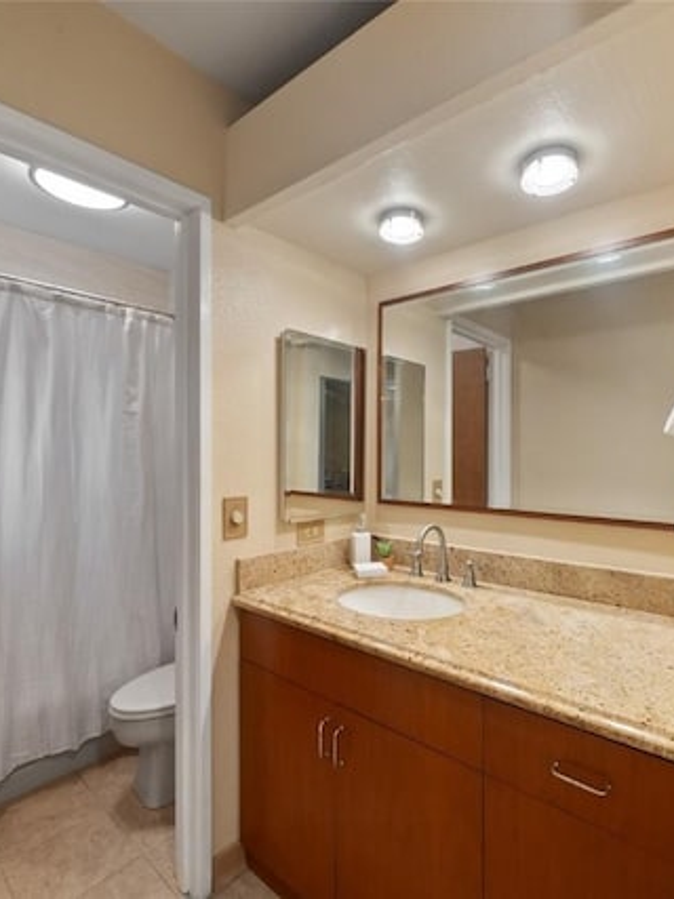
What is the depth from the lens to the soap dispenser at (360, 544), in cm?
182.7
